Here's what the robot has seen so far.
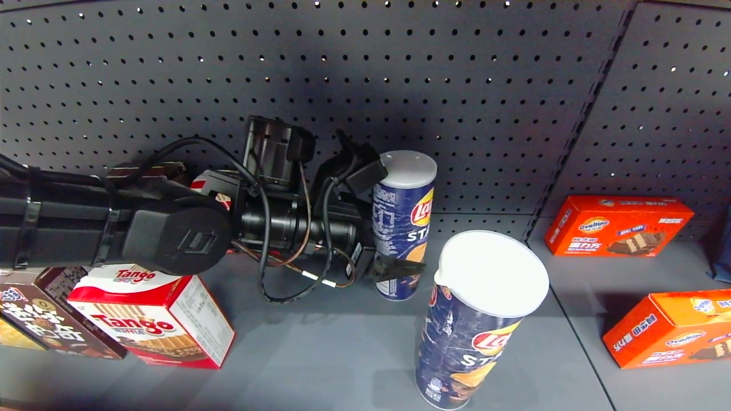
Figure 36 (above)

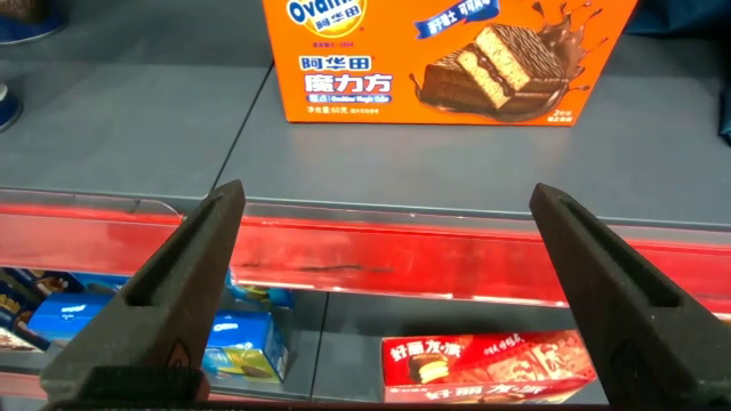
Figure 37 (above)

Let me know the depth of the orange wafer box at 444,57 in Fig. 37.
Depth: 214 mm.
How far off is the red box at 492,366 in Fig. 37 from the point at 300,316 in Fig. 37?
The distance is about 300 mm.
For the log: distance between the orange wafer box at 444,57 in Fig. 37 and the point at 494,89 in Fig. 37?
Looks like 38 mm.
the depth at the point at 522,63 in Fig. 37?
Maybe 212 mm.
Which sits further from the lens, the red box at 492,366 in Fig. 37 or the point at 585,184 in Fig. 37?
Looks like the red box at 492,366 in Fig. 37.
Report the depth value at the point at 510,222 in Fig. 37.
193 mm, roughly.
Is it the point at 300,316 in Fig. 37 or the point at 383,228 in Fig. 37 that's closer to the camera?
The point at 383,228 in Fig. 37 is nearer.
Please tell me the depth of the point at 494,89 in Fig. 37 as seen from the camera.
The camera is 226 mm from the point at 494,89 in Fig. 37.
